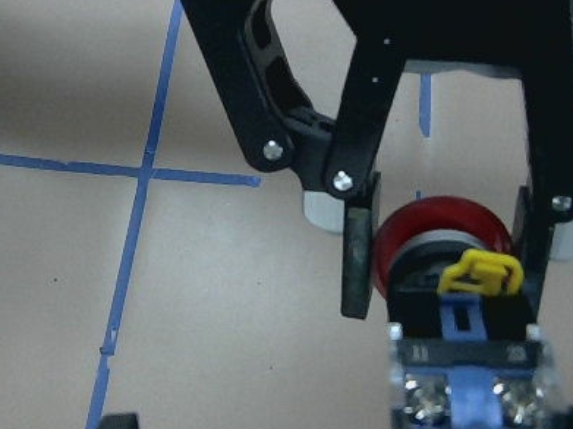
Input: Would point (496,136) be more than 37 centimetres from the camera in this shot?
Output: Yes.
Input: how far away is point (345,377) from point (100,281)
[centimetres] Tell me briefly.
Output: About 21.3 centimetres apart.
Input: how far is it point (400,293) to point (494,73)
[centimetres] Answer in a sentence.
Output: I get 5.6 centimetres.
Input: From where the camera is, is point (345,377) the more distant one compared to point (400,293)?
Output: Yes.
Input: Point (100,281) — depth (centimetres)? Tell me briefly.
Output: Roughly 56.5 centimetres from the viewpoint.
